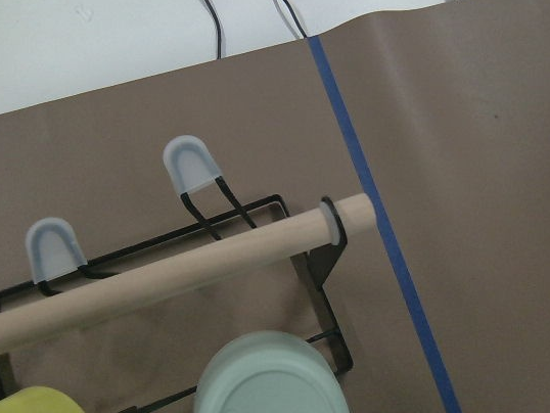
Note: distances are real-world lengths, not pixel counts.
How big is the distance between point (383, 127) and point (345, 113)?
0.033 metres

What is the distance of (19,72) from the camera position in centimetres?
49.7

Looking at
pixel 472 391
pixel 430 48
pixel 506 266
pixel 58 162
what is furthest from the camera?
pixel 430 48

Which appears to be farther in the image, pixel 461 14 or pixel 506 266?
pixel 461 14

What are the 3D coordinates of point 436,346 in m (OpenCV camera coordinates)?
(0.111, 0.097, 0.328)

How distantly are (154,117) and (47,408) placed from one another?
230 millimetres

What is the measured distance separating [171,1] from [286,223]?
439 mm

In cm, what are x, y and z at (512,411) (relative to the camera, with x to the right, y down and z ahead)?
(16.0, 13.8, 31.7)

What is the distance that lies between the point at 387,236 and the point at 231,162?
132 millimetres

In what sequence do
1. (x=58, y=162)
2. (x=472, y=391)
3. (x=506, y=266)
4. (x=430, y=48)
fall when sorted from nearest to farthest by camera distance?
(x=472, y=391), (x=506, y=266), (x=58, y=162), (x=430, y=48)

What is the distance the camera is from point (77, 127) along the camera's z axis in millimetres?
379

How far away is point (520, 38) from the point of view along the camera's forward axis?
1.312ft

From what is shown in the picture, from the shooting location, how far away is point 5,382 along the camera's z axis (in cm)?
32.1

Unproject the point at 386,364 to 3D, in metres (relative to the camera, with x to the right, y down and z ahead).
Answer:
(0.077, 0.108, 0.325)

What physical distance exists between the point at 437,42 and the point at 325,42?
9.4 centimetres

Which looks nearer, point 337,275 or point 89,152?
point 337,275

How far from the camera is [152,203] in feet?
1.183

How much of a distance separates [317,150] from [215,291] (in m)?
0.133

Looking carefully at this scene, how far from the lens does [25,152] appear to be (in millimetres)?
373

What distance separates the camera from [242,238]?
0.170m

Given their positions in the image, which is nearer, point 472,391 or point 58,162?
point 472,391

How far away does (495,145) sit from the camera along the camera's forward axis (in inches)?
14.63

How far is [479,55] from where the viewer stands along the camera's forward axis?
15.54 inches
